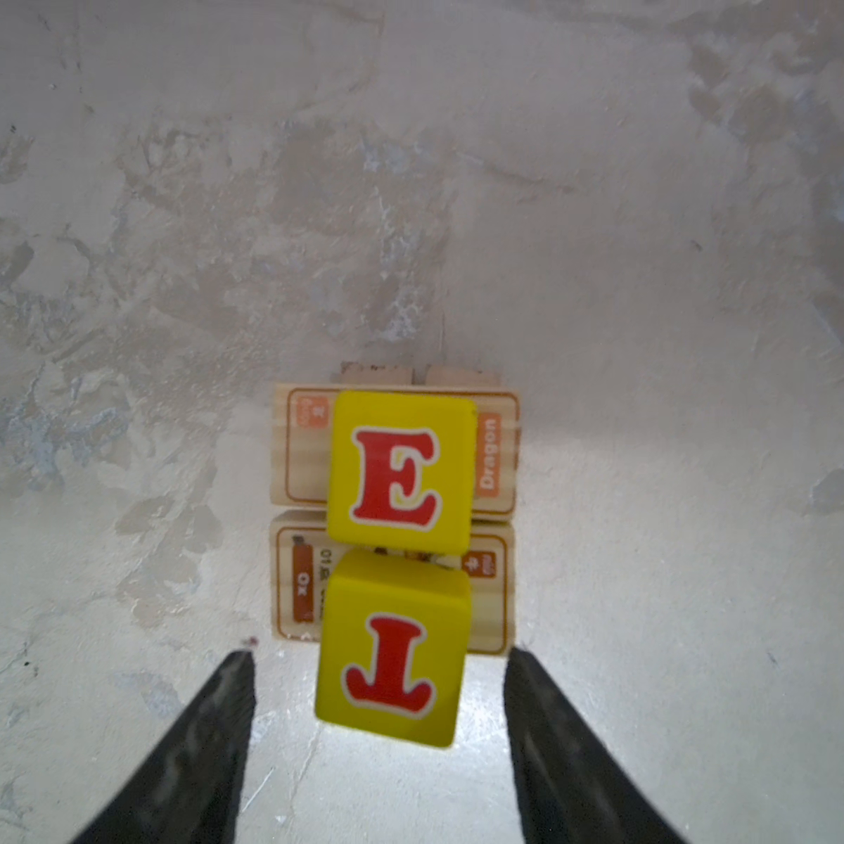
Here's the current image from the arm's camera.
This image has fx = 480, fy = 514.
Name the horizontal side of the Dragon block located at (499, 451), as seen in the picture, where the gripper is.
left
Please say whether the Ox block located at (298, 585) appears left or right of the Dragon block located at (499, 451) in the photo.
left
Assuming the Dragon block located at (499, 451) stays put, should the Ox block located at (298, 585) be carried down or up in the picture to reach it?
up
